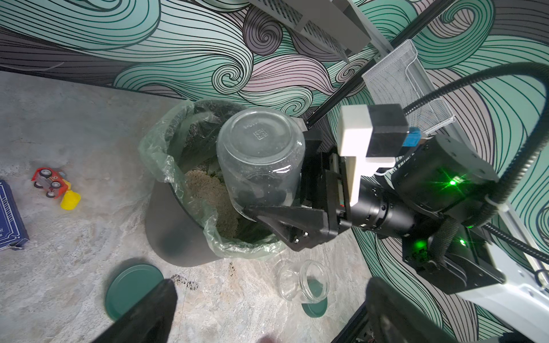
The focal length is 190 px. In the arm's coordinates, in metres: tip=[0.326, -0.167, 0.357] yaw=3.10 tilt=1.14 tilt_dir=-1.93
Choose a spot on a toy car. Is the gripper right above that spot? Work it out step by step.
Toy car: at (48, 181)
Spot straight below the gripper: (160, 301)
Offset right in the image ≈ -0.207 m
Offset up in the image ≈ 0.149 m
Image right, in the arm's axes = (cos(yaw), sin(yaw)) = (cos(3.10), sin(3.10)) = (-0.999, 0.042)
Image up, in the arm's axes = (-sin(yaw), cos(yaw)) = (-0.042, -0.999)
Move = offset right × image right + offset up × image up = -0.207 × (-0.999, 0.042) + 0.149 × (-0.042, -0.999) = (0.201, -0.158) m
Target = tip + move = (0.326, -0.167) + (0.201, -0.158) = (0.527, -0.325) m
Distance to move = √(0.201² + (-0.158)²) = 0.256 m
Lined up (within 0.02 m)? 0.256 ≥ 0.02, so no
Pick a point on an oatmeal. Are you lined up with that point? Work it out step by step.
Oatmeal: at (208, 193)
Spot straight below the gripper: (160, 301)
Offset right in the image ≈ 0.028 m
Offset up in the image ≈ 0.176 m
Image right, in the arm's axes = (cos(yaw), sin(yaw)) = (cos(3.10), sin(3.10)) = (-0.999, 0.042)
Image up, in the arm's axes = (-sin(yaw), cos(yaw)) = (-0.042, -0.999)
Move = offset right × image right + offset up × image up = 0.028 × (-0.999, 0.042) + 0.176 × (-0.042, -0.999) = (-0.035, -0.175) m
Target = tip + move = (0.326, -0.167) + (-0.035, -0.175) = (0.291, -0.342) m
Distance to move = √((-0.035)² + (-0.175)²) = 0.178 m
Lined up (within 0.02 m)? 0.178 ≥ 0.02, so no
